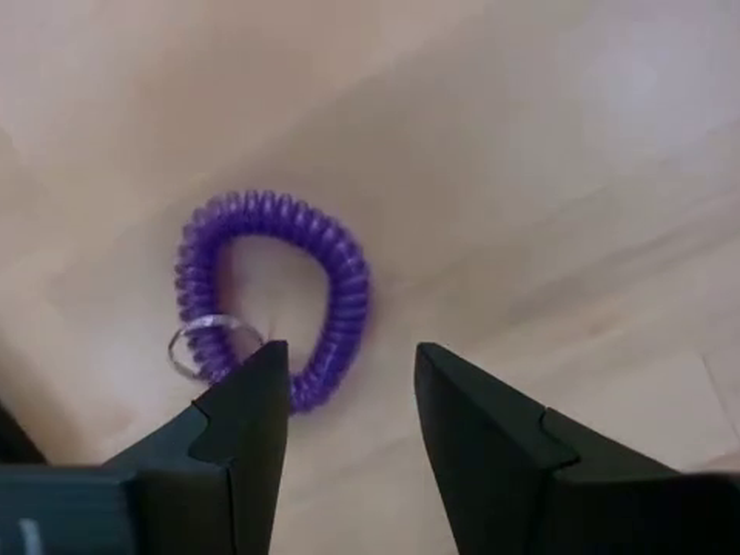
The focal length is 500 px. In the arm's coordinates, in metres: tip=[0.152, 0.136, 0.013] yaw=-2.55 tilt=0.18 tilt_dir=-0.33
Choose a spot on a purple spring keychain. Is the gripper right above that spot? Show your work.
Purple spring keychain: pixel (270, 293)
Spot straight below the gripper: (363, 345)
Offset right in the picture ≈ -0.025 m
Offset up in the picture ≈ 0.012 m
Picture right, in the arm's axes = (cos(yaw), sin(yaw)) = (cos(-2.55), sin(-2.55)) = (-0.830, -0.558)
Picture up, in the arm's axes = (-sin(yaw), cos(yaw)) = (0.558, -0.830)
Move = offset right · picture right + offset up · picture up = -0.025 · (-0.830, -0.558) + 0.012 · (0.558, -0.830) = (0.027, 0.004) m
New position = tip + move = (0.152, 0.136) + (0.027, 0.004) = (0.179, 0.140) m
Length of the move = √(0.027² + 0.004²) = 0.027 m
Lined up (within 0.02 m)? 0.027 ≥ 0.02, so no
